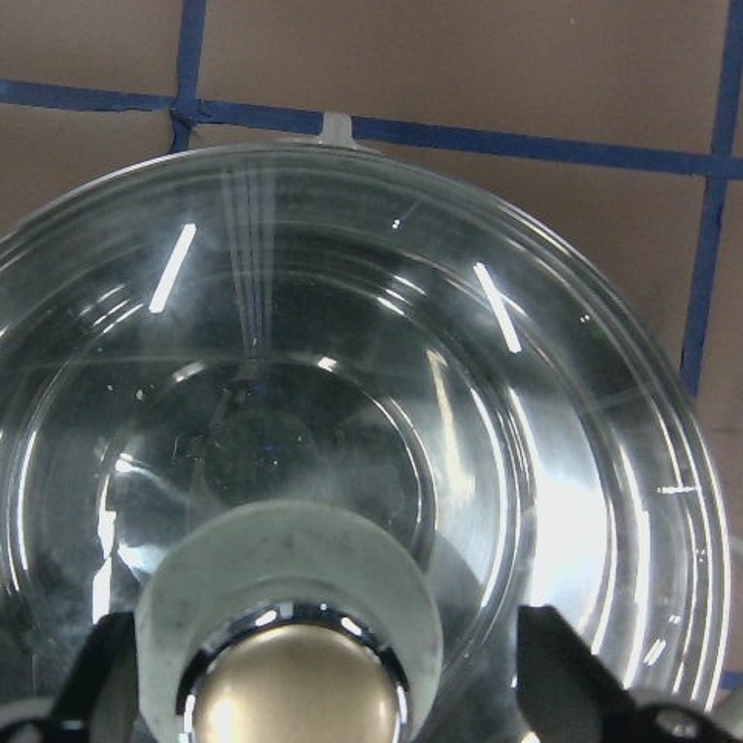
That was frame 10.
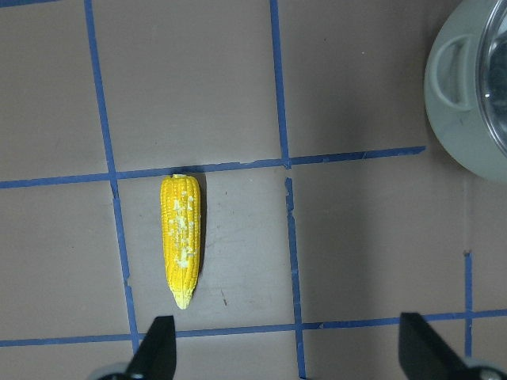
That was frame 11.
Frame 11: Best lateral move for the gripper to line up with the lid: right.
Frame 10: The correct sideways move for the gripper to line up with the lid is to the left.
